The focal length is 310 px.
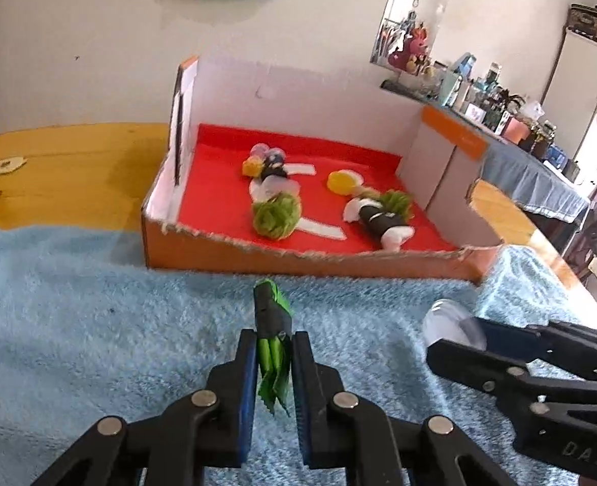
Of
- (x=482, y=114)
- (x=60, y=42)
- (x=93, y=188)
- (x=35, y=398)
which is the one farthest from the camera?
(x=482, y=114)

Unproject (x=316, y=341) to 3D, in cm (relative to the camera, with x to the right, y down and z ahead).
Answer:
(1.1, 5.8, 17.7)

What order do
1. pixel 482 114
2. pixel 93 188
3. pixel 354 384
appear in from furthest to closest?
pixel 482 114
pixel 93 188
pixel 354 384

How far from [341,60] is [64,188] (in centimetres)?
124.5

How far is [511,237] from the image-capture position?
39.4 centimetres

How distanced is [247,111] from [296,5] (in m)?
1.008

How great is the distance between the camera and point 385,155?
1.243 feet

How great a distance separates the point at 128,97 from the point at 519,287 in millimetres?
1346

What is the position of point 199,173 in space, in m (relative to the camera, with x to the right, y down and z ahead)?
(-0.096, -0.069, 0.289)

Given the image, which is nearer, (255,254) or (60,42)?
(255,254)

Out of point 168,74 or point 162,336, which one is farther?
point 168,74

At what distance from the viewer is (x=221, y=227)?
0.230m

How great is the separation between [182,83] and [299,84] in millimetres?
158

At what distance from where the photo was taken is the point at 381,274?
20.6 centimetres

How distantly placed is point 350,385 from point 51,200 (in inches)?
11.36

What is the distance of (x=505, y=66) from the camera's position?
1.243 meters

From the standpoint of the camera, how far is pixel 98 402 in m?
0.112

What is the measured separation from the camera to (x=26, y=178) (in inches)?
9.21

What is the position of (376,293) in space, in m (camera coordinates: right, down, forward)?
(0.053, 0.034, 0.205)

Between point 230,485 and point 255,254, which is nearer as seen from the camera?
point 230,485

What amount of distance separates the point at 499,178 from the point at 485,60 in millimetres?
877

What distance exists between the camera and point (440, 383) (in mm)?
169

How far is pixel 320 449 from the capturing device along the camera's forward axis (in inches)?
2.45
